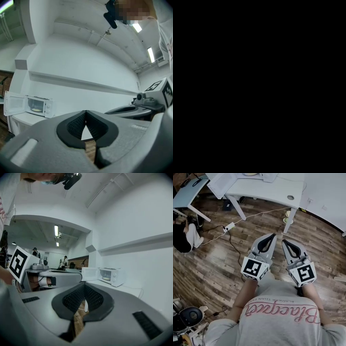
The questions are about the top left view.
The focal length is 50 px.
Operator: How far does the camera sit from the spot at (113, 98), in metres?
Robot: around 1.52 m
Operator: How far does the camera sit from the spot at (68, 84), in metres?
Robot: around 1.11 m
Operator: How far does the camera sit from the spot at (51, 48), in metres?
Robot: around 0.98 m
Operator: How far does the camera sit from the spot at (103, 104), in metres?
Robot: around 1.32 m
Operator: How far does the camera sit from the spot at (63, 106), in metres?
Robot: around 0.96 m
